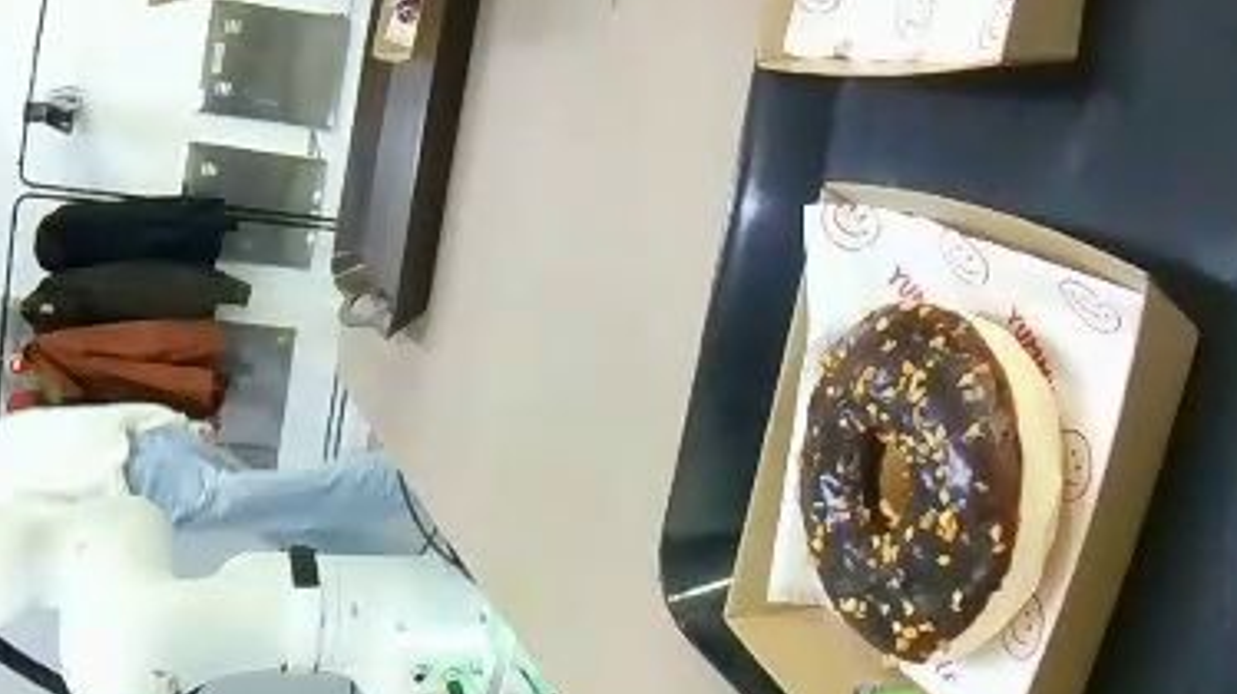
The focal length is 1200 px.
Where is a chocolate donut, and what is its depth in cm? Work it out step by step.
Location: (927, 484)
Edge pixels: (929, 305), (929, 659)
Apparent size = 659 - 305 = 354 px
Actual size ~ 9.1 cm
Distance from the camera = focal length * actual size / apparent size = 1200 * 9.1 / 354 = 30.8 cm
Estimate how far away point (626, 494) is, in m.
0.548
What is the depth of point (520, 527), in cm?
67.3
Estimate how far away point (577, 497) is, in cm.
60.3
